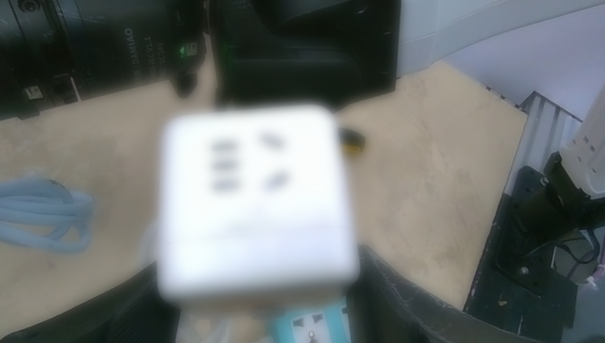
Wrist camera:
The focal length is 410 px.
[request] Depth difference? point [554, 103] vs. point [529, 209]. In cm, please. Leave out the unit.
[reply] 21.5
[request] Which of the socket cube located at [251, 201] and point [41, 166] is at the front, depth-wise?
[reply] socket cube located at [251, 201]
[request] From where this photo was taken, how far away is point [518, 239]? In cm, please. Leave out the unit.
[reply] 52.1
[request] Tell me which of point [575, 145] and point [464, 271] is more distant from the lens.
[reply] point [464, 271]
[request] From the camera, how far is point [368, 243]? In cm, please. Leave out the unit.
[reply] 47.0
